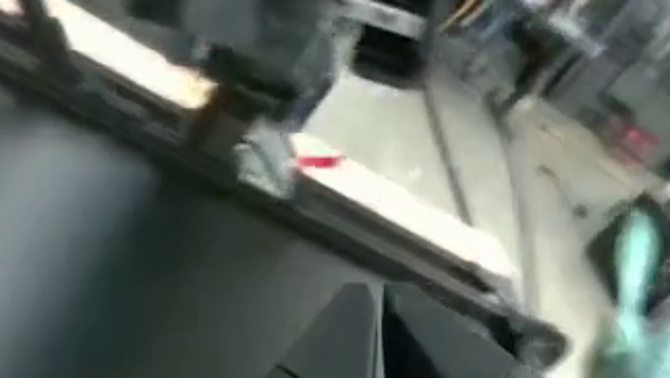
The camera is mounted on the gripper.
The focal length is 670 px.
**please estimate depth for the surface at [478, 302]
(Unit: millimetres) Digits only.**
666

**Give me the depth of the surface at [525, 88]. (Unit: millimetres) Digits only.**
3901

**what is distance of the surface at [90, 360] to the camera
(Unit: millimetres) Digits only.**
376

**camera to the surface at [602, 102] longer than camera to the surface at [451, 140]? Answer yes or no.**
yes

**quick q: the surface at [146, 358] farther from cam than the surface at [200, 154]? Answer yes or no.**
no

